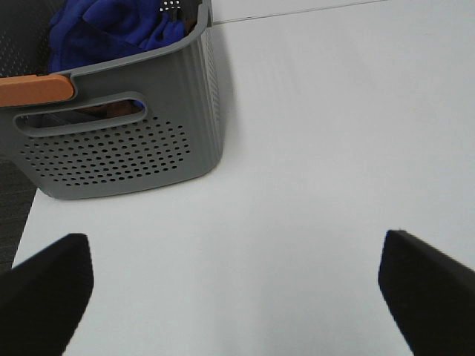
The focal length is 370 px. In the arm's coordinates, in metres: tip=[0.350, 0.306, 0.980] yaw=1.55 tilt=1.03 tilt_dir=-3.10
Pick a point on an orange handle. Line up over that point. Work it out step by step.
Orange handle: at (33, 89)
Going straight down, the gripper lands: below the image
Gap right in the image ≈ -0.173 m
Gap up in the image ≈ 0.183 m
Image right, in the arm's axes = (cos(yaw), sin(yaw)) = (cos(1.55), sin(1.55)) = (0.021, 1.000)
Image up, in the arm's axes = (-sin(yaw), cos(yaw)) = (-1.000, 0.021)
Move = gap right × image right + gap up × image up = -0.173 × (0.021, 1.000) + 0.183 × (-1.000, 0.021) = (-0.187, -0.169) m
Target = tip + move = (0.350, 0.306) + (-0.187, -0.169) = (0.163, 0.137) m
Distance to move = √((-0.187)² + (-0.169)²) = 0.252 m
Lined up already (within 0.02 m)? 0.252 ≥ 0.02, so no
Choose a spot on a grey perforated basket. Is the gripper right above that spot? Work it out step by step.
Grey perforated basket: at (125, 149)
Going straight down, the gripper lands: below the image
Gap right in the image ≈ -0.130 m
Gap up in the image ≈ 0.198 m
Image right, in the arm's axes = (cos(yaw), sin(yaw)) = (cos(1.55), sin(1.55)) = (0.021, 1.000)
Image up, in the arm's axes = (-sin(yaw), cos(yaw)) = (-1.000, 0.021)
Move = gap right × image right + gap up × image up = -0.130 × (0.021, 1.000) + 0.198 × (-1.000, 0.021) = (-0.201, -0.126) m
Target = tip + move = (0.350, 0.306) + (-0.201, -0.126) = (0.149, 0.180) m
Distance to move = √((-0.201)² + (-0.126)²) = 0.237 m
Lined up (within 0.02 m)? 0.237 ≥ 0.02, so no
